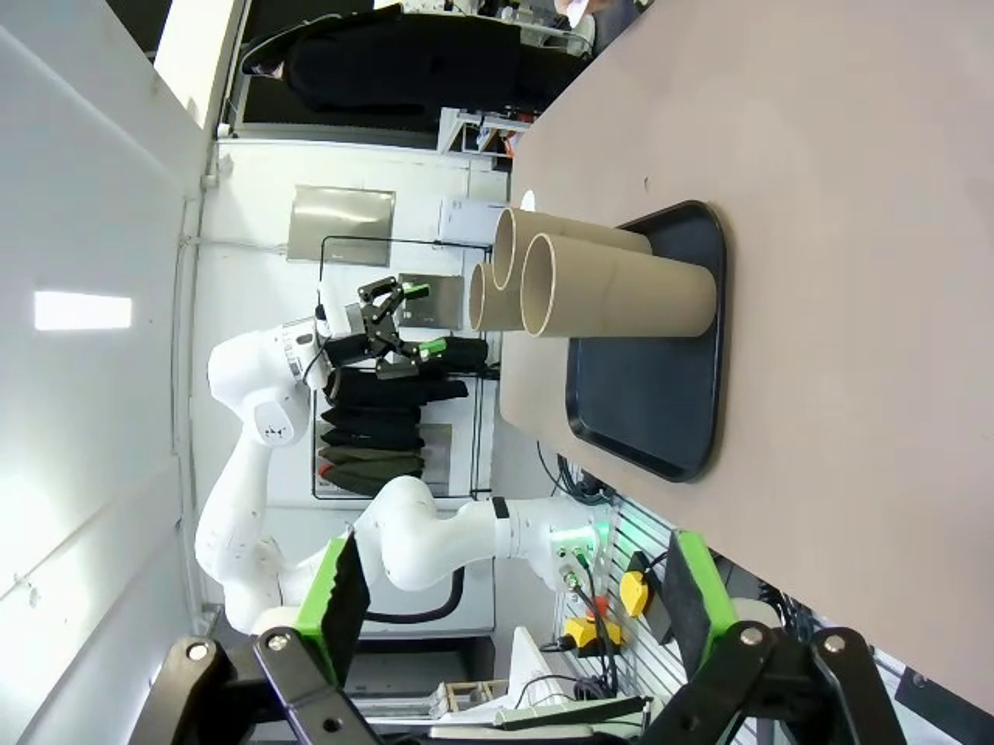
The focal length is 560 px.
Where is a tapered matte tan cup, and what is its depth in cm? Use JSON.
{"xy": [584, 287], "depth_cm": 42.1}
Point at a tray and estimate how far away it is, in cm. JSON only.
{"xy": [643, 396], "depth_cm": 59.4}
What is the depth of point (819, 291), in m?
0.350
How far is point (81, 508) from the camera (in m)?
2.206
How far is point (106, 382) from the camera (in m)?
2.499
